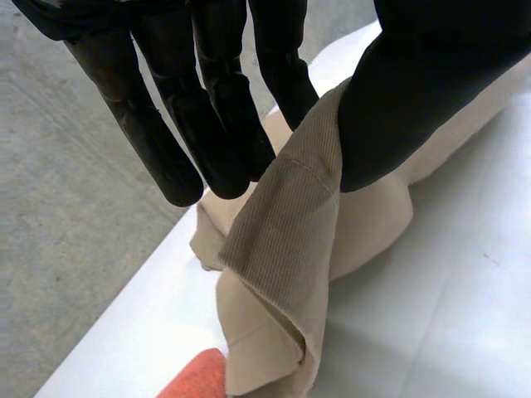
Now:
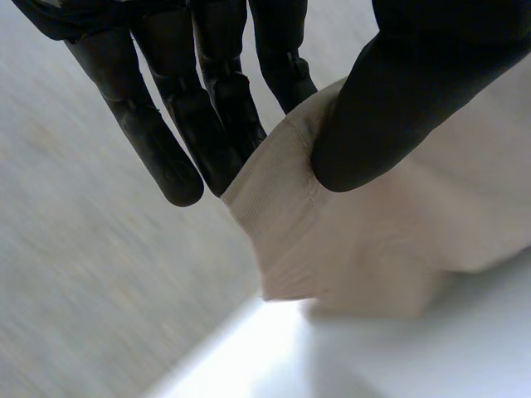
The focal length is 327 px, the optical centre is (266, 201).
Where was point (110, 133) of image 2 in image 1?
out of view
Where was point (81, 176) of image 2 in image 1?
out of view
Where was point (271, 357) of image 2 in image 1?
[133, 331]
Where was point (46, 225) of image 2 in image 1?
out of view
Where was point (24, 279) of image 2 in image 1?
out of view
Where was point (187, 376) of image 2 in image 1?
[64, 369]
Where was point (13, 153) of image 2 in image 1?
out of view
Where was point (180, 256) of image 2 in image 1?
[34, 263]
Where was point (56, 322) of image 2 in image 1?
out of view
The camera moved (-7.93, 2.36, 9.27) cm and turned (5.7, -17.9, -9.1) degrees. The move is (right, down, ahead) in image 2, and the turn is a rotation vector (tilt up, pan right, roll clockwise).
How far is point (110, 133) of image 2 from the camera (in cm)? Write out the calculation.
In image 1: out of view, so can't triangulate
Depth: about 47.3 cm
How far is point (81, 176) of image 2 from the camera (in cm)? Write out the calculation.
In image 1: out of view, so can't triangulate
Depth: about 46.3 cm
